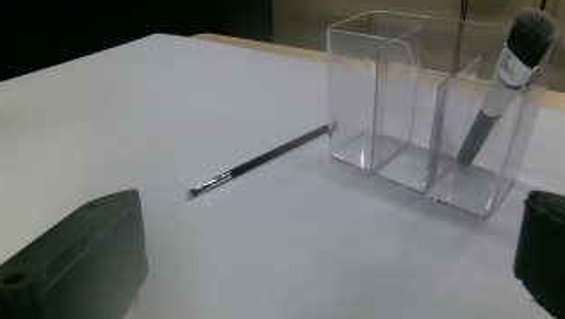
**Question:** Distance of the surface at (131, 118) from camera < 80 centimetres? Yes or no?
**Answer:** Yes.

**Question:** Distance of the surface at (405, 307) from camera < 8 centimetres? Yes or no?
**Answer:** No.

**Question:** Distance of the surface at (343, 56) from camera < 60 centimetres? Yes or no?
**Answer:** Yes.

**Question:** Distance of the surface at (537, 205) from camera < 4 centimetres? Yes or no?
**Answer:** No.

**Question:** Distance of the surface at (448, 52) from camera < 10 centimetres? Yes or no?
**Answer:** No.

